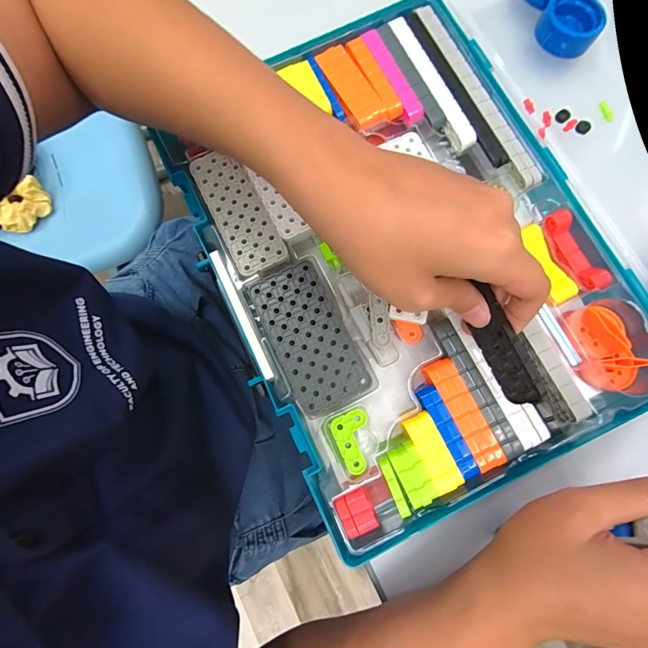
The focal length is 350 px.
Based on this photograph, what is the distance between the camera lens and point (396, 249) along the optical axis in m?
0.154

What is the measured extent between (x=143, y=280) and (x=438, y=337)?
387 millimetres

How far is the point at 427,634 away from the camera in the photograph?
197mm

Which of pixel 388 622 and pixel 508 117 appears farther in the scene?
pixel 508 117

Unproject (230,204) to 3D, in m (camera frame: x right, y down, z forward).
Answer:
(-0.068, -0.089, 0.264)

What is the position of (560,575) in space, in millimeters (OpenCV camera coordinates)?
(116, 122, 166)

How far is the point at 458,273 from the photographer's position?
0.157m

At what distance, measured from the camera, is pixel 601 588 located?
0.515ft

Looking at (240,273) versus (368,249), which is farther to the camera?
(240,273)

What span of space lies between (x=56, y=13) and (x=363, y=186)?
183 millimetres

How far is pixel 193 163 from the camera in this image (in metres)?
0.269

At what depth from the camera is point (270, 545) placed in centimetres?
40.7

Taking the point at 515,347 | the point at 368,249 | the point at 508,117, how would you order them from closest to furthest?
the point at 368,249 < the point at 515,347 < the point at 508,117

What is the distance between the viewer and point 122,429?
20.8cm

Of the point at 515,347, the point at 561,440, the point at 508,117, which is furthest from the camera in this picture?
the point at 508,117

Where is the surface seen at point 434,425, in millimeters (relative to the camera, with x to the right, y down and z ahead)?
(73, 67, 228)

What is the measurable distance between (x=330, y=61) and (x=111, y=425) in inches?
11.79

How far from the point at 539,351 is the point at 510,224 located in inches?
4.72

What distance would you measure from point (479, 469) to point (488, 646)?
0.088 meters

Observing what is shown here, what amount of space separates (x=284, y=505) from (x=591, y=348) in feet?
1.099

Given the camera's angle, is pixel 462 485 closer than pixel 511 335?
No

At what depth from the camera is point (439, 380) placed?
0.762 ft

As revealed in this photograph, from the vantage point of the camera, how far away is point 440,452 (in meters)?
0.223
